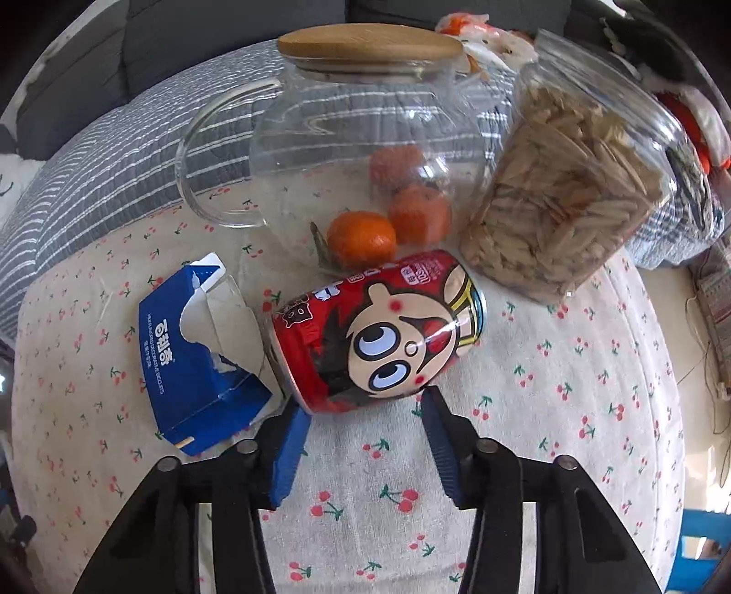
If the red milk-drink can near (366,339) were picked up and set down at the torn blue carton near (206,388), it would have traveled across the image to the left.
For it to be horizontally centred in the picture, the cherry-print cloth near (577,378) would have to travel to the left.
